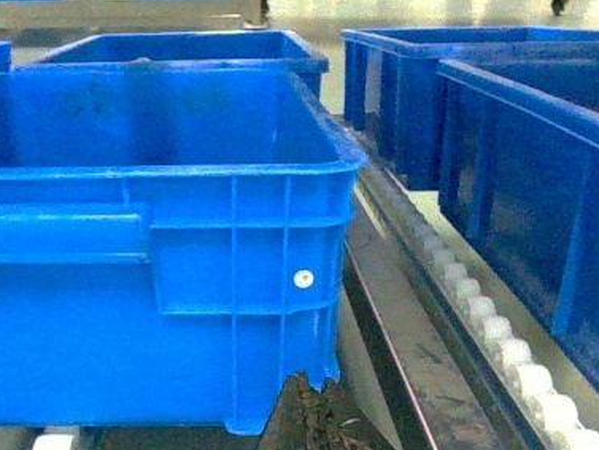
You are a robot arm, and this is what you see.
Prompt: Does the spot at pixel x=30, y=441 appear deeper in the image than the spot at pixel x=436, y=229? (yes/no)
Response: no

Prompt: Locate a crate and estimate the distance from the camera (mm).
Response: x=61, y=248, 294mm

